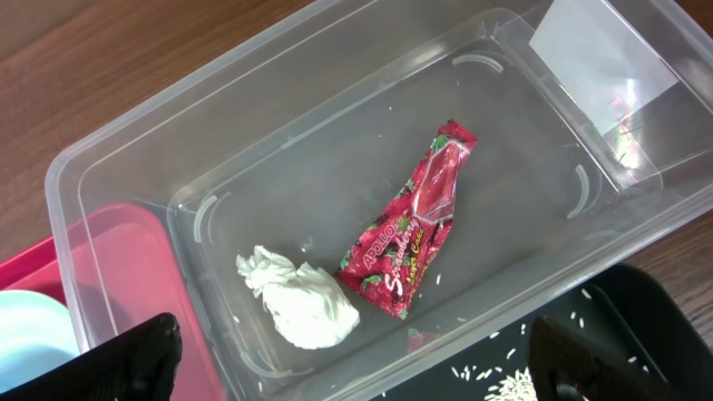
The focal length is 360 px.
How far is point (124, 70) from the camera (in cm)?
33.9
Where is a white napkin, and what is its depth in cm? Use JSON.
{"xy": [315, 315], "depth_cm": 21.3}
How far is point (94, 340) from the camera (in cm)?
17.0
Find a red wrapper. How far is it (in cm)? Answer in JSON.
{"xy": [390, 256], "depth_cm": 24.2}
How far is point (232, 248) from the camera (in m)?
0.274
